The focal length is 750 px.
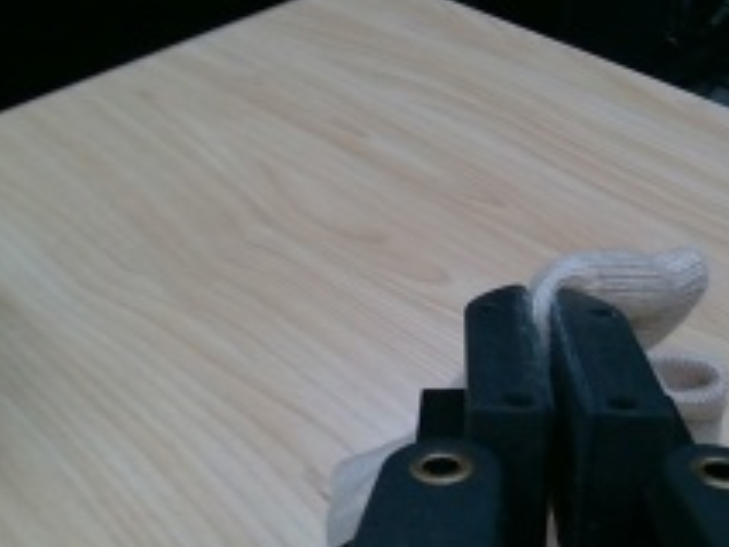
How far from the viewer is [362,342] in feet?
1.055

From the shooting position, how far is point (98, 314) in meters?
0.348

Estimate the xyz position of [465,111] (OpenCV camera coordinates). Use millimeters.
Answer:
(63, -98, 456)

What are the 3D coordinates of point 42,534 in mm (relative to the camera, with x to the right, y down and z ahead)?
(-108, 90, 267)

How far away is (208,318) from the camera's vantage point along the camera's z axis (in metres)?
0.341

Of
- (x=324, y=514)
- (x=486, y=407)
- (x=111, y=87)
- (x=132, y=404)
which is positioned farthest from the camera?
(x=111, y=87)

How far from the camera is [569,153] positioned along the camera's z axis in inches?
16.50

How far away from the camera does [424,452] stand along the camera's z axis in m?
0.074

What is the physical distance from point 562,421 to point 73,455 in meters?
0.248

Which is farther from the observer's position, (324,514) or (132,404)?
(132,404)

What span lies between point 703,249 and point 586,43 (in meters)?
1.269

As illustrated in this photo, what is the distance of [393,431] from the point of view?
285mm

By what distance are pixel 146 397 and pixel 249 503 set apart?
0.070m

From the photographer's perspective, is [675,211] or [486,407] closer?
[486,407]

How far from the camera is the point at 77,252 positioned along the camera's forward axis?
383mm

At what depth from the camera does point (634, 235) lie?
1.185 feet

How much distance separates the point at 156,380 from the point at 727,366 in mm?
234

